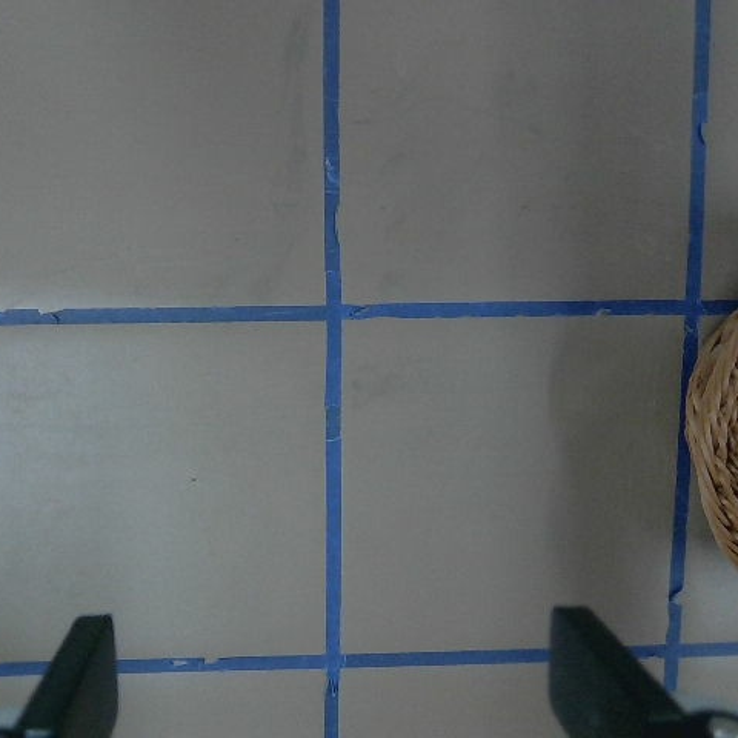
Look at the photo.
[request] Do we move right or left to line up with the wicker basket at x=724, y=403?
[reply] right
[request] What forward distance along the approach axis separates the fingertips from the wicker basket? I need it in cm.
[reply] 24.7 centimetres
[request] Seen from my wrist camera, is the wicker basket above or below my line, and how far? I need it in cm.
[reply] up: 1.4 centimetres
